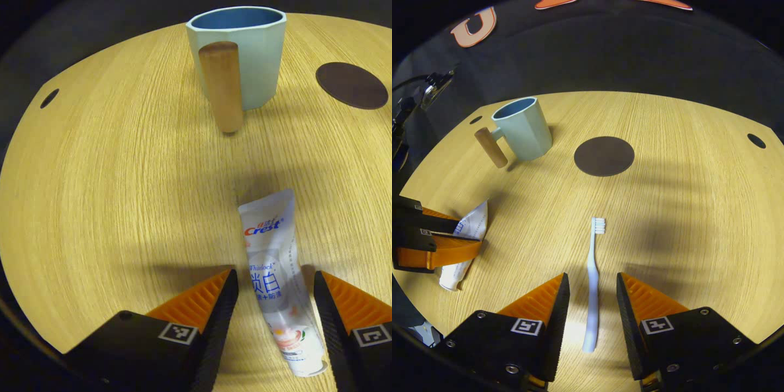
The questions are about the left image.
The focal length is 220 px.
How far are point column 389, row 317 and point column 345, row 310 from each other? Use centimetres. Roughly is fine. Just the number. 2
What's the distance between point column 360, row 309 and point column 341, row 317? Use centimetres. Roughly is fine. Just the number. 1
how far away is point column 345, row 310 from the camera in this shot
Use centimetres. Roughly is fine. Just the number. 6
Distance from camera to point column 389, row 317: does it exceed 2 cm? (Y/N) Y
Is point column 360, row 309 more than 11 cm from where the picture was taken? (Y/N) N
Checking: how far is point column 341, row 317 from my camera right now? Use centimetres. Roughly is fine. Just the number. 5
